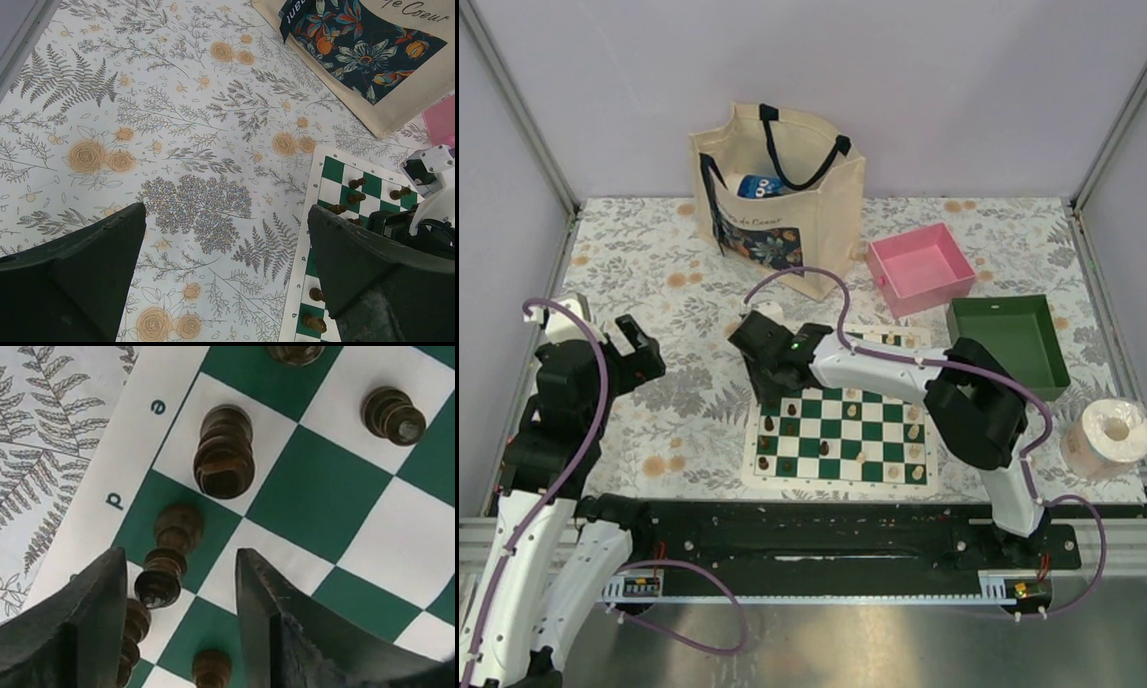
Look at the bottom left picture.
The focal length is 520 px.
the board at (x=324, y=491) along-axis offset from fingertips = 34 mm
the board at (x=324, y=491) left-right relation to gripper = Right
